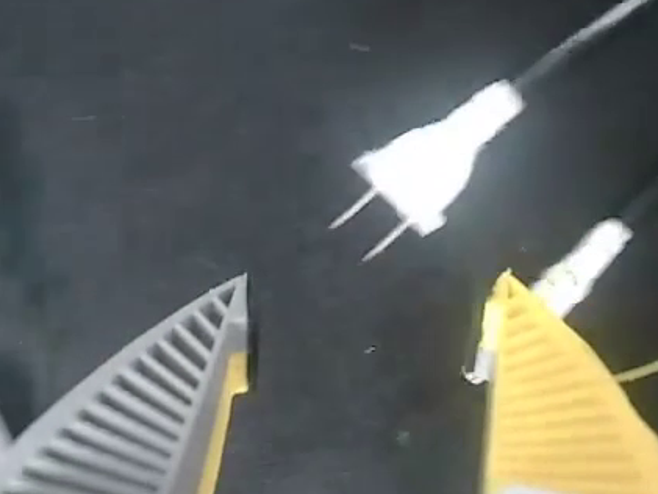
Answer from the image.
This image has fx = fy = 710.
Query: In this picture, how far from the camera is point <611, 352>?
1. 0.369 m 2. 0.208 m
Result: 2. 0.208 m
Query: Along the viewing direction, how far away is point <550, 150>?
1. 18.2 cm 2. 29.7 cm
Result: 1. 18.2 cm
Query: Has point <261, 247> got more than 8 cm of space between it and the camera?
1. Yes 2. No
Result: 1. Yes
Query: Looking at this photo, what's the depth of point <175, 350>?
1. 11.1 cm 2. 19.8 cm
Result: 1. 11.1 cm
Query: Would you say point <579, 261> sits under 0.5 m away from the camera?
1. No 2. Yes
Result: 2. Yes
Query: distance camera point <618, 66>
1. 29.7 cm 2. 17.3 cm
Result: 2. 17.3 cm
